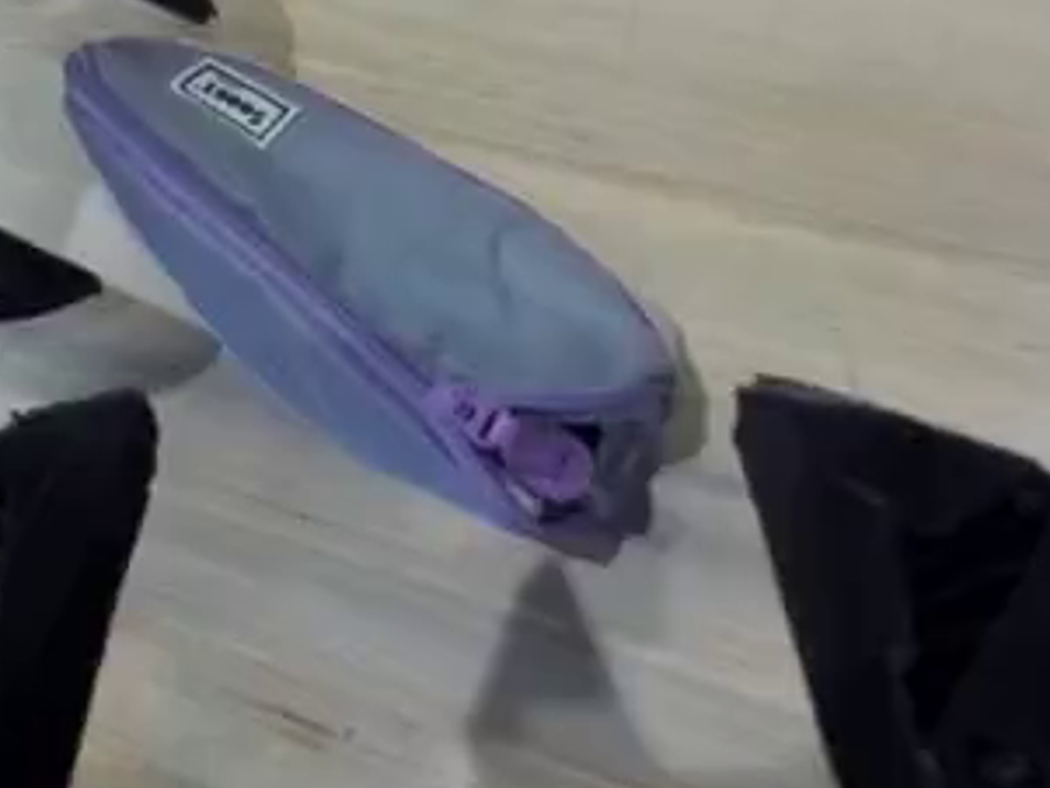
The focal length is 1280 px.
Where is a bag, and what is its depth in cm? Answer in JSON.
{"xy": [388, 287], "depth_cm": 36.6}
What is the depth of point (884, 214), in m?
0.405
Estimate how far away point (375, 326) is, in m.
0.357
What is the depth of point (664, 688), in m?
0.386
